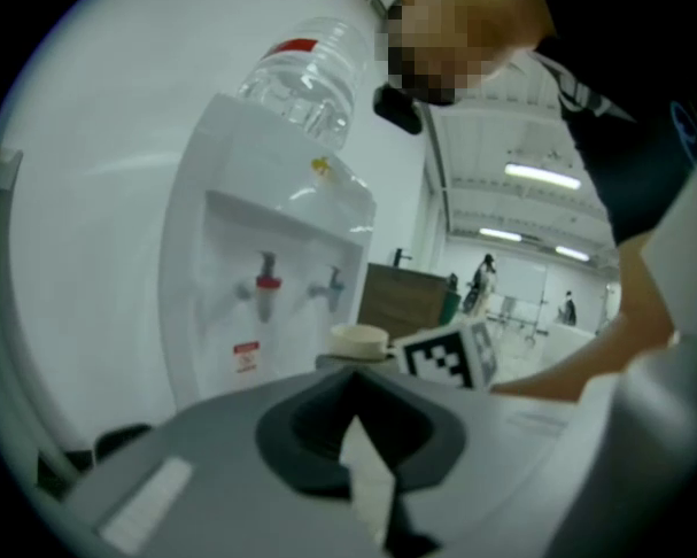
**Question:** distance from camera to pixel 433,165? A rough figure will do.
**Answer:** Its depth is about 223 cm.

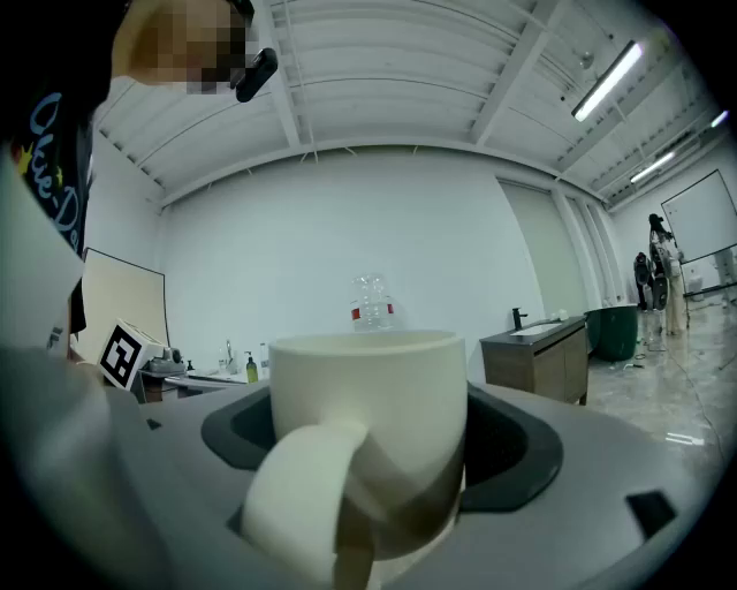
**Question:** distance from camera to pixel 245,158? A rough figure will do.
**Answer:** Its depth is about 127 cm.

